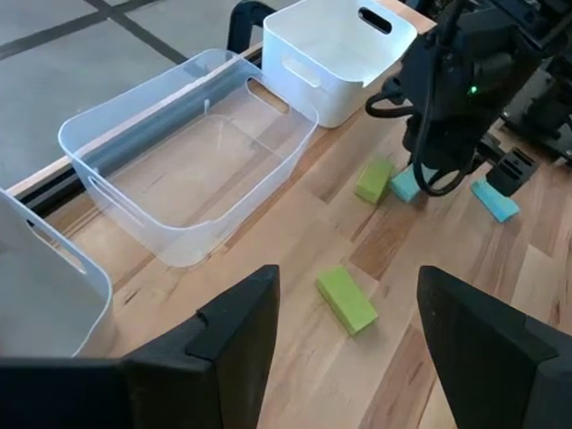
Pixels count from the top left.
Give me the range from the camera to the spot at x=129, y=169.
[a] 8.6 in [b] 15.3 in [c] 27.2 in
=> [b] 15.3 in
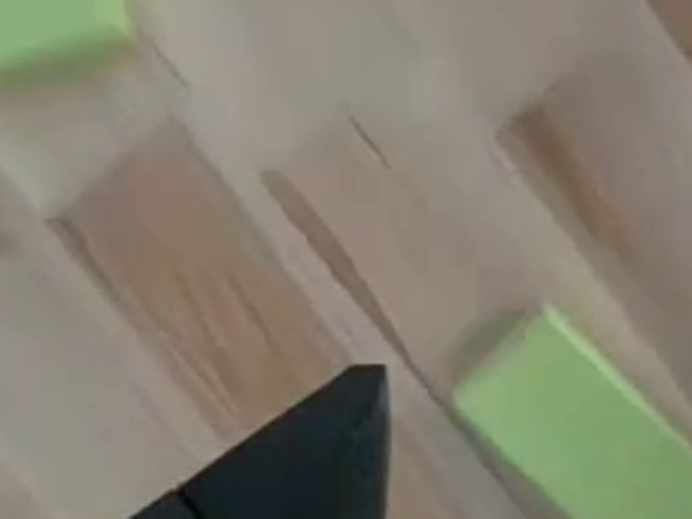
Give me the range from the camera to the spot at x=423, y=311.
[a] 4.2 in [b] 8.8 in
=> [b] 8.8 in
